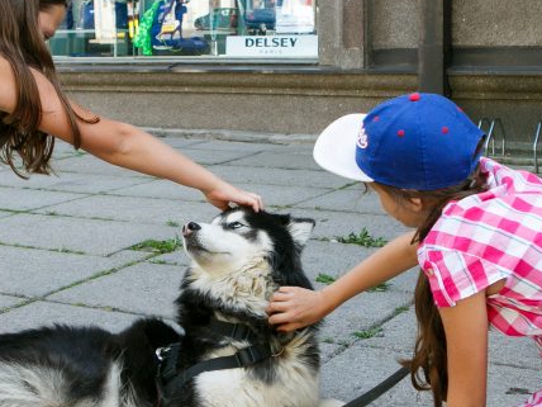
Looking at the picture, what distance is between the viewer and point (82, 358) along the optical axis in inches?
124

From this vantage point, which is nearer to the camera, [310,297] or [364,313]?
[310,297]

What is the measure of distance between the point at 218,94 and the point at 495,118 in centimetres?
263

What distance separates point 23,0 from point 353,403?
4.76ft

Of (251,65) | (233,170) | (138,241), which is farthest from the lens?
(251,65)

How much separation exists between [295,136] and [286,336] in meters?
6.20

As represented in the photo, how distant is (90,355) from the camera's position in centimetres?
317

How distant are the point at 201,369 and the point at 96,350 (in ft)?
1.22

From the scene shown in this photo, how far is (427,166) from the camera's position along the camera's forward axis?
2.45 meters

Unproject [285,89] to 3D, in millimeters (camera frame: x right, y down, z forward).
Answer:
(125, -1017, 9265)

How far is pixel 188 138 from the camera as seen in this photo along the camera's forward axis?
9.70m

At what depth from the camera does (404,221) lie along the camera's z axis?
2615 mm

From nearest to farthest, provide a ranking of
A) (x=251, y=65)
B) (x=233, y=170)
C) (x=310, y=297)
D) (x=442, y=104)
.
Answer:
(x=442, y=104)
(x=310, y=297)
(x=233, y=170)
(x=251, y=65)

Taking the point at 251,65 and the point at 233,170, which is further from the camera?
the point at 251,65

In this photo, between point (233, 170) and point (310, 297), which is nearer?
point (310, 297)

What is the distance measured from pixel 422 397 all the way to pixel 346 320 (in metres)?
0.88

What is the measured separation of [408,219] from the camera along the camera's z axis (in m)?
2.61

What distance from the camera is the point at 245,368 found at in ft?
10.1

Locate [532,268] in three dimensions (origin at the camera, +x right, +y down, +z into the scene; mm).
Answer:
(593, 148, 2385)

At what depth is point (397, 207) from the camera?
2.59 m

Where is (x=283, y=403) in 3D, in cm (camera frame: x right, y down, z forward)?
(4, 61, 311)

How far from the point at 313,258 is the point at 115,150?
277 cm

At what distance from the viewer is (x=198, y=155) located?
343 inches
